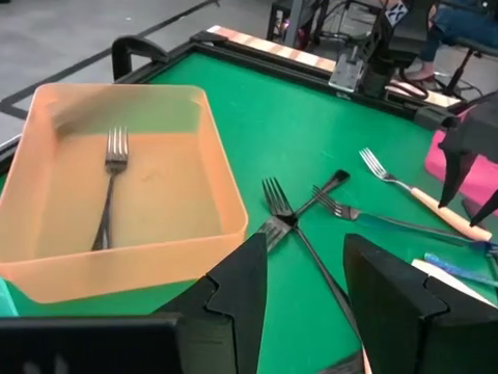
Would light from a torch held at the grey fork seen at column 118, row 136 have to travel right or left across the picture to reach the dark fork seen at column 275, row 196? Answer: right
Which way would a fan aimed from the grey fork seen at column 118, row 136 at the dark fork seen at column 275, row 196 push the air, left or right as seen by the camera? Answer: right
